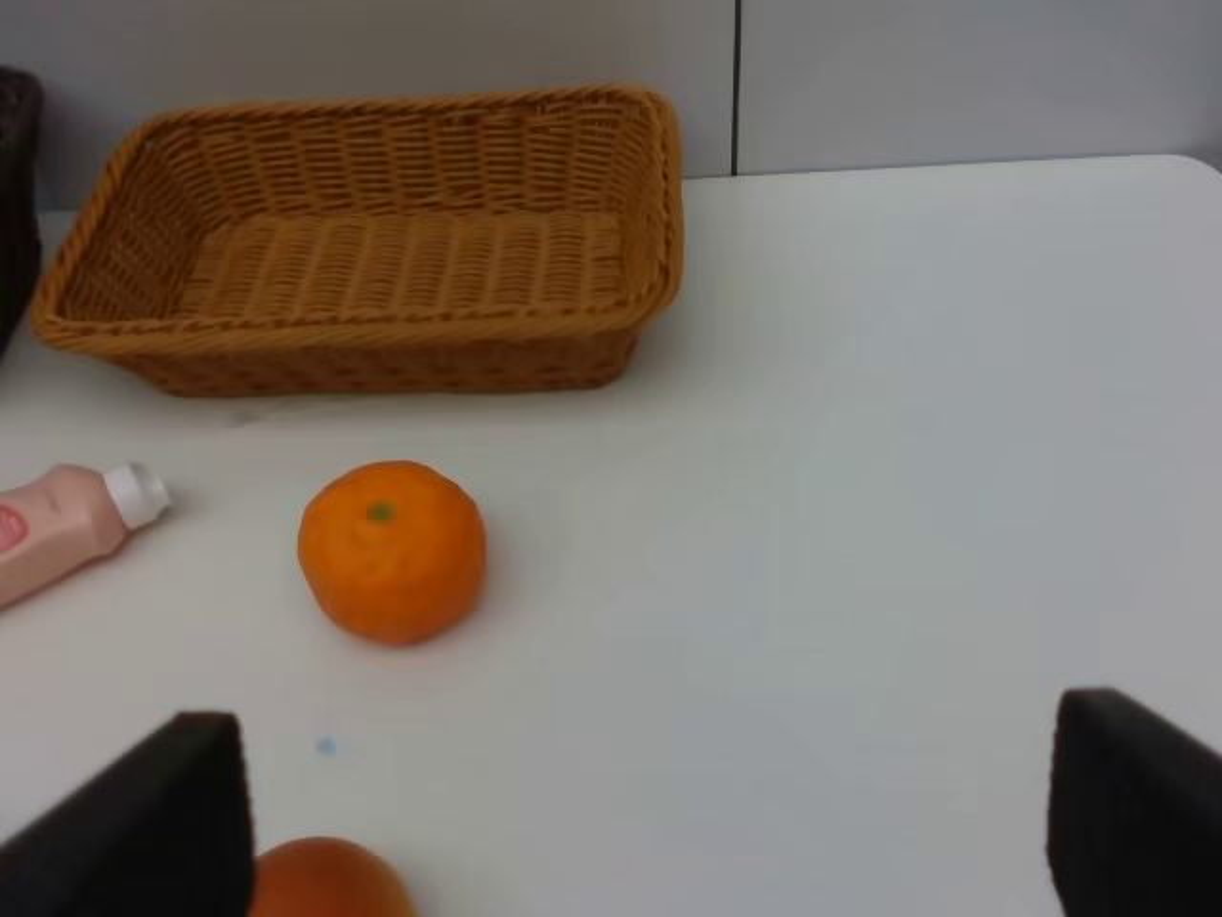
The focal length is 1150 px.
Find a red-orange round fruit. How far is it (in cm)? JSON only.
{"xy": [323, 877], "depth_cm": 33.8}
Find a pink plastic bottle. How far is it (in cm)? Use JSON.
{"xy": [50, 537], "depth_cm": 47.0}
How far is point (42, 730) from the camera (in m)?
0.443
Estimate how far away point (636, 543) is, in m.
0.489
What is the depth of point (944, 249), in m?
0.621
